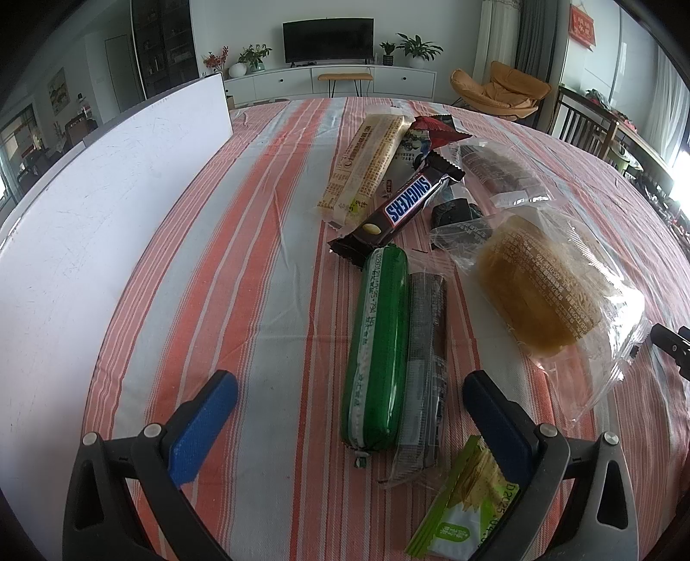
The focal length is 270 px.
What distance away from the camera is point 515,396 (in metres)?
0.101

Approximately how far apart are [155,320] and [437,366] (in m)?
0.154

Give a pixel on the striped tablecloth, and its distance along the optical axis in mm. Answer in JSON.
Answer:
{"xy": [268, 267], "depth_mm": 151}

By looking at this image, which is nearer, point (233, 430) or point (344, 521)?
point (344, 521)

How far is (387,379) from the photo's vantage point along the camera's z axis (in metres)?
0.089

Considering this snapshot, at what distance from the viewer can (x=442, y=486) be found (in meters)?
0.080

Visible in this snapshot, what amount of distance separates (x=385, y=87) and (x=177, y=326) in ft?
8.831

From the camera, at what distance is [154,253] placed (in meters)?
0.165

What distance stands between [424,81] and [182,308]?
9.026ft

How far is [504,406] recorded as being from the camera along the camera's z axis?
0.244 ft

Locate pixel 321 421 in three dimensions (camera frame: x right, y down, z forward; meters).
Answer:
(-0.011, 0.051, 0.101)

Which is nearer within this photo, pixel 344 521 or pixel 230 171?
pixel 344 521

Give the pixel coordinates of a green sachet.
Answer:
(462, 505)

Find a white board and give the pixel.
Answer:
[86, 224]

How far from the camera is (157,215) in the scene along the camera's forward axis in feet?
0.590

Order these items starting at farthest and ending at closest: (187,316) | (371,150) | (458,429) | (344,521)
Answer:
(371,150)
(187,316)
(458,429)
(344,521)

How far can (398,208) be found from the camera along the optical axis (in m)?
0.143

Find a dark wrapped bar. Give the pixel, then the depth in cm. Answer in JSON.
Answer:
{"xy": [425, 371], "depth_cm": 9.3}

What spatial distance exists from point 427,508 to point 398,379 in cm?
5.8

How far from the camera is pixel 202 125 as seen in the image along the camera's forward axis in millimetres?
220

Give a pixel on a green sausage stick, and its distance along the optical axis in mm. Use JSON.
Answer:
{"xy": [380, 345], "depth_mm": 94}

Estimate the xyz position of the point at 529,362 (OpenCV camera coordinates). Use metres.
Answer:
(0.093, 0.034, 0.110)

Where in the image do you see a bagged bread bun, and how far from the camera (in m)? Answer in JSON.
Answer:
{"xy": [548, 285], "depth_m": 0.087}
